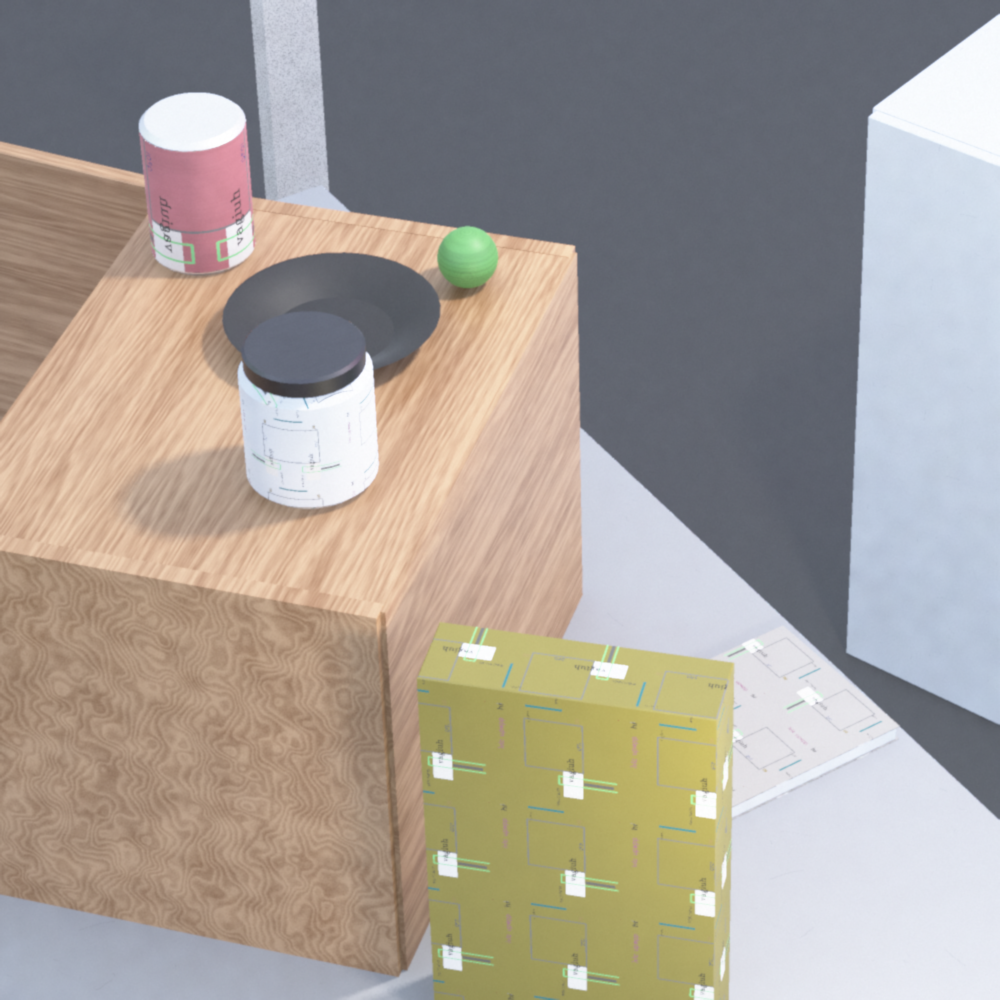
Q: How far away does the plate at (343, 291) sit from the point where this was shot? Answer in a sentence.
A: The plate at (343, 291) sits about 2.49 m away.
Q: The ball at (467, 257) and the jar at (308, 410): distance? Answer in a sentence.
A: The distance is about 0.27 m.
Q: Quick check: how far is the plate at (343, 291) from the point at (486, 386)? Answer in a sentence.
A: It's about 0.15 m.
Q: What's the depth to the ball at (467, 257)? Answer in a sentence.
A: I'd say 2.47 m.
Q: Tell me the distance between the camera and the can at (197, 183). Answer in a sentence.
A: It's about 2.47 m away.
